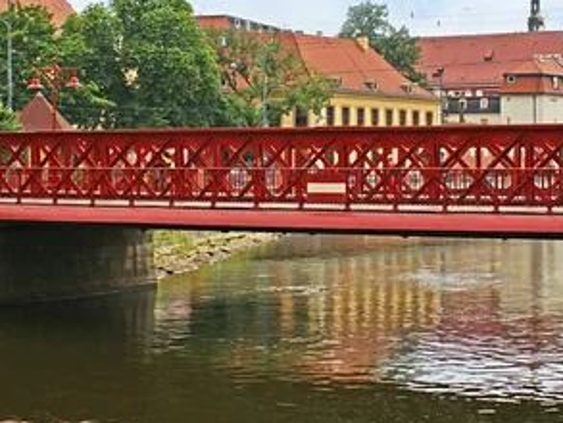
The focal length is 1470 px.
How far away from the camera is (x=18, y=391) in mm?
26001

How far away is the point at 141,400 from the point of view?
982 inches

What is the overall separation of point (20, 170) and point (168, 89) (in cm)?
3853

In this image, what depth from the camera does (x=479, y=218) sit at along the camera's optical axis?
27054mm

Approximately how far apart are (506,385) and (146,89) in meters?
50.6

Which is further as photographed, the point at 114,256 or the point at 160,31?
the point at 160,31

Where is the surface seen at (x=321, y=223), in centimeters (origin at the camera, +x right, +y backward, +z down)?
(79, -2873, 24)

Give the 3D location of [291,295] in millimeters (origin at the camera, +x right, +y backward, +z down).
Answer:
(271, -41423, 2342)

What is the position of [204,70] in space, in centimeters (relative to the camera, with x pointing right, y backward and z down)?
(-393, -7522, -722)

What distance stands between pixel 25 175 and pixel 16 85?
37141mm

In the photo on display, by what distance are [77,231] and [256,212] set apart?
517 inches

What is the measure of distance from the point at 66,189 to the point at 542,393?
1559 cm

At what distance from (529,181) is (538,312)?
887 centimetres

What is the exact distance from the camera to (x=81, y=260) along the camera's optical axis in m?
42.2

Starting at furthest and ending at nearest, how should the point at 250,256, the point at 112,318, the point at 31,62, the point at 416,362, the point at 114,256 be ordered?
the point at 31,62
the point at 250,256
the point at 114,256
the point at 112,318
the point at 416,362

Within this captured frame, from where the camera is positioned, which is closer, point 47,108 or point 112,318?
point 112,318

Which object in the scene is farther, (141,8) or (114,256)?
(141,8)

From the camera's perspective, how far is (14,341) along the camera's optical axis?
106 feet

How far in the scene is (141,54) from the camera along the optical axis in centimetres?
7289

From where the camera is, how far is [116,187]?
35.7 m

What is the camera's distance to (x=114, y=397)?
25.3m

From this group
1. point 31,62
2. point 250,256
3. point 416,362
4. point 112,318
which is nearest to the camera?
point 416,362

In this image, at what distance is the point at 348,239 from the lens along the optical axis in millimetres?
68657
